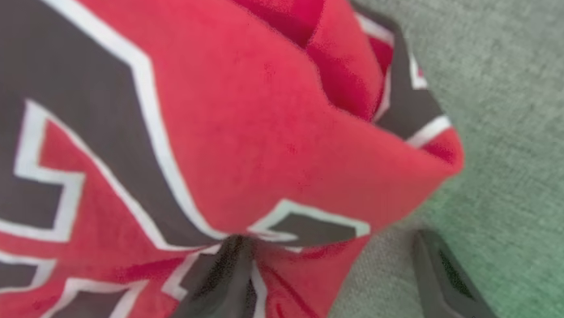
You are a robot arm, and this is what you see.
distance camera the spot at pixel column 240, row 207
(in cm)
6.0 cm from the camera.
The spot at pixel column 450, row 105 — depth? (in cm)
About 8.2 cm.
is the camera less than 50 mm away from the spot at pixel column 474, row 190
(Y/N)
N
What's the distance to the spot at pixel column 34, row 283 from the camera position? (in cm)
Estimated at 8.1 cm.
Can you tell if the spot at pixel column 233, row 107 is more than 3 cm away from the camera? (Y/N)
Y
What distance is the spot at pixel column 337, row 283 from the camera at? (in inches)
About 3.6 in from the camera.
